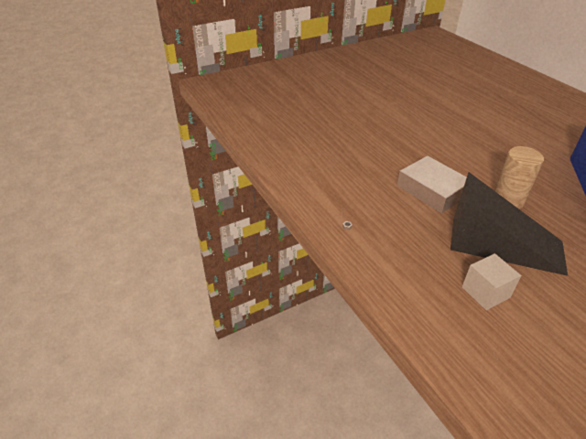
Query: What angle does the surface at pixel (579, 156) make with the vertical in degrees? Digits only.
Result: 0
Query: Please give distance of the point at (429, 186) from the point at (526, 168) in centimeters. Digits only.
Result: 10.6
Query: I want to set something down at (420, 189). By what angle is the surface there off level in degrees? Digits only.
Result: 89
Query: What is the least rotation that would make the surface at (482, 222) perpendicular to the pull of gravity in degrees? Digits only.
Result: 90
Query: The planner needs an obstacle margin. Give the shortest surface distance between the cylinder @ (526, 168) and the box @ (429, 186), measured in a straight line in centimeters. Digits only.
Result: 2.9
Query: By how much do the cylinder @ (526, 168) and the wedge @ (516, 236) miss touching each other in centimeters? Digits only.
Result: 3.9
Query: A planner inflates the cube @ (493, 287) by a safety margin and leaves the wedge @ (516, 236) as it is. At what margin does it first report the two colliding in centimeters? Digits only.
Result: 2.7
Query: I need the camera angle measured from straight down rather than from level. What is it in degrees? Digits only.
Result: 49
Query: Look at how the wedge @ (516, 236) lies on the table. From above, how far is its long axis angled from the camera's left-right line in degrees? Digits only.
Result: 18
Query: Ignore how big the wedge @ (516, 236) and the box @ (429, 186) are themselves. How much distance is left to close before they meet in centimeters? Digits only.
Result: 1.5
